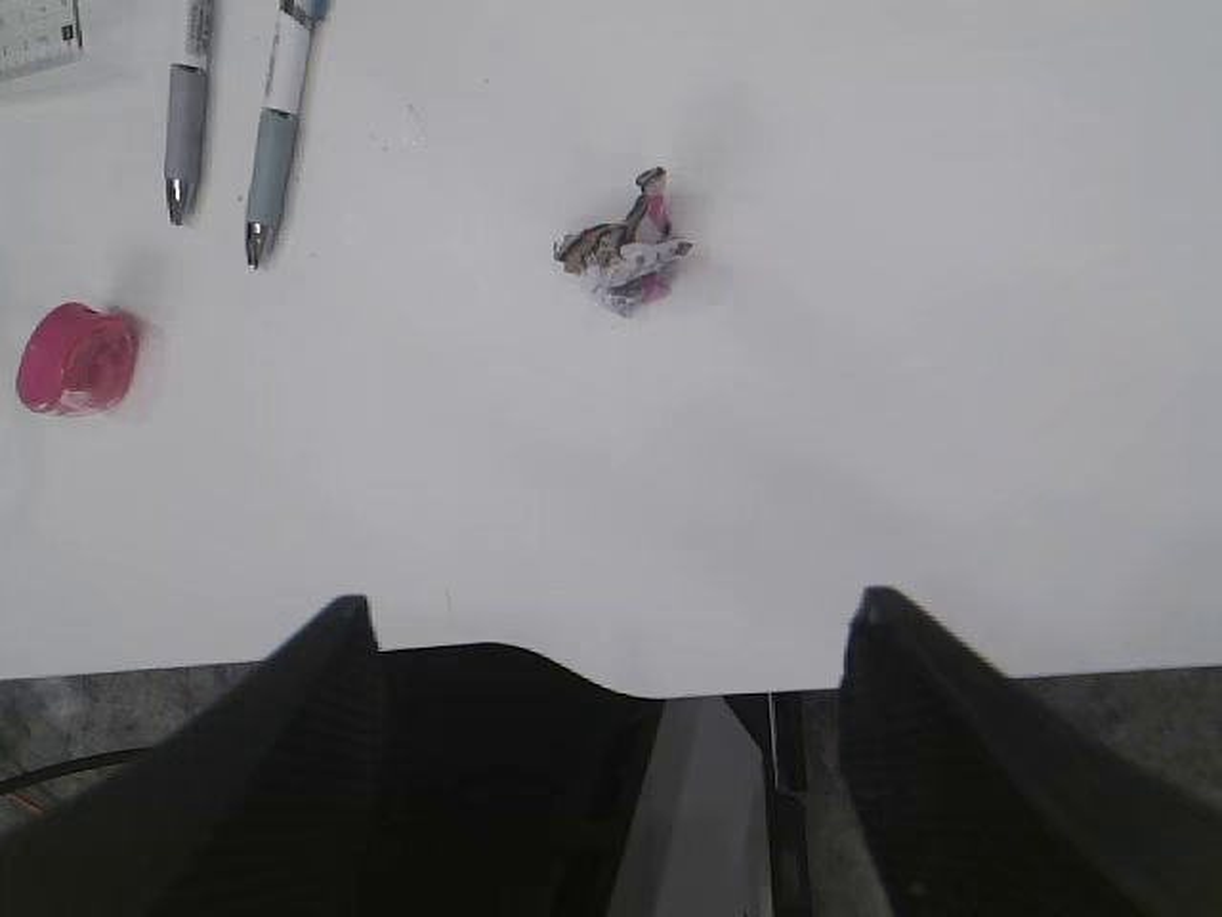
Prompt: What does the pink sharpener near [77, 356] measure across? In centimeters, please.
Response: 4

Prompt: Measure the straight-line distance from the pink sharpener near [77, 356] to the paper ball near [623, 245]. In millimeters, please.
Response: 203

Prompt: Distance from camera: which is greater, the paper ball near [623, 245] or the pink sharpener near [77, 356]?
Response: pink sharpener

